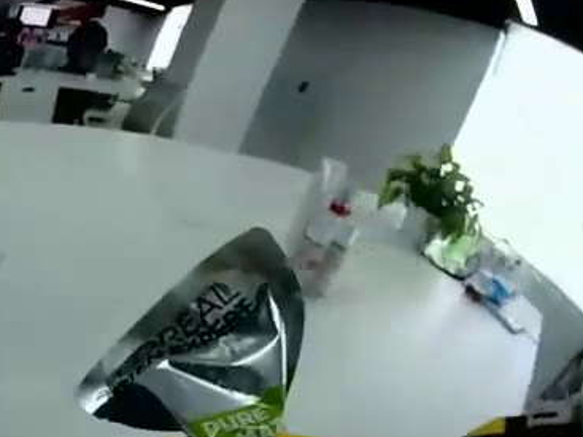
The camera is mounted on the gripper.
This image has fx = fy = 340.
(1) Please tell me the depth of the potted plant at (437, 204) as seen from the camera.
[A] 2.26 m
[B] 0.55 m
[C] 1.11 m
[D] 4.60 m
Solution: C
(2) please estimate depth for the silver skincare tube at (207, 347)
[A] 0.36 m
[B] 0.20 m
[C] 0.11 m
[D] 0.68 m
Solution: C
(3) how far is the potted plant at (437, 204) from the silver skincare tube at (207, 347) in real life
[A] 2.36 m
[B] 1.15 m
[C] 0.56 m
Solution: B
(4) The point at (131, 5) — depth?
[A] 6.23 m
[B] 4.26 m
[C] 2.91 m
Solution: B
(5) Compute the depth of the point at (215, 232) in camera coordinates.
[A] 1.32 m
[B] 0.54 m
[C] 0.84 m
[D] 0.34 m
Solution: B
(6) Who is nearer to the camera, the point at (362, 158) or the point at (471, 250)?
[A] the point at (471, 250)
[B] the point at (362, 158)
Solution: A
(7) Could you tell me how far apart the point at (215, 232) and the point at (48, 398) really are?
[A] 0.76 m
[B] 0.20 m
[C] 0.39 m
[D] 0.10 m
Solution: C
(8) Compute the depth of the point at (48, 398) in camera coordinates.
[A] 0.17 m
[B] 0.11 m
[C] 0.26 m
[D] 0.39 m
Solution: A
